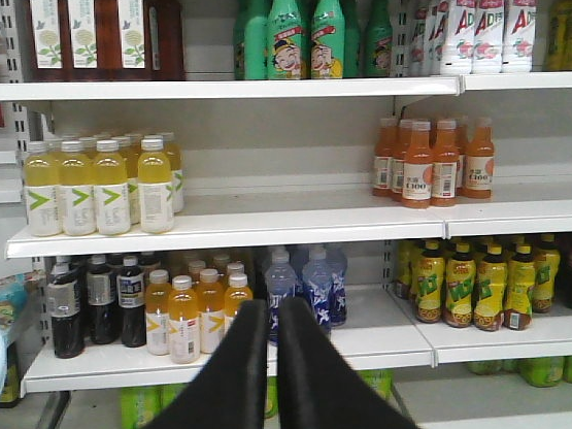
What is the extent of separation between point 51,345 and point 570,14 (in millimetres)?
1464

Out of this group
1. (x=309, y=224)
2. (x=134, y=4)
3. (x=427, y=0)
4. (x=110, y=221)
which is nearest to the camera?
(x=134, y=4)

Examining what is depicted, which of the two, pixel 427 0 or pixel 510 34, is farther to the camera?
pixel 427 0

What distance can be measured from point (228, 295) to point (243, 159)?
14.74 inches

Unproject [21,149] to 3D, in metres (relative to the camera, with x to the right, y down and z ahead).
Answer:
(-0.642, -0.159, 1.219)

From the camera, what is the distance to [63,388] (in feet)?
3.522

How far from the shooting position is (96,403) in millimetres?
1360

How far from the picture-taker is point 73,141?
0.967 m

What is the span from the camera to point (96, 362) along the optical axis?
3.671 feet

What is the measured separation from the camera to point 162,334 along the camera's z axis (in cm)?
111.4

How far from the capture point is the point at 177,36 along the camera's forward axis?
3.676ft

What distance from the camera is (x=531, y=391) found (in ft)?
4.677

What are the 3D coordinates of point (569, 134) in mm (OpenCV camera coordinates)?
(749, -212, 1384)

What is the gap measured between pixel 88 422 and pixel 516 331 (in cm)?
108.2

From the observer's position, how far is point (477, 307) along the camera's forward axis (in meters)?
1.236

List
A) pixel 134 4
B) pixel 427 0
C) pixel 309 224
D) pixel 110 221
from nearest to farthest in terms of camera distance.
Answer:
pixel 134 4, pixel 110 221, pixel 309 224, pixel 427 0

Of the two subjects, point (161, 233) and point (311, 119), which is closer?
point (161, 233)

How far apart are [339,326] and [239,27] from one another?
745mm

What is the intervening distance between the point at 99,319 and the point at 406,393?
83.4 cm

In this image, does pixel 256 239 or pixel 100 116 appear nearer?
pixel 256 239

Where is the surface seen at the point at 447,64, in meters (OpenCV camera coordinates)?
(0.342, -0.318, 1.094)

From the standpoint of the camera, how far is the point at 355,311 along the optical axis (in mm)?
1324

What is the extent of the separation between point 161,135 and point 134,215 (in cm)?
17.3
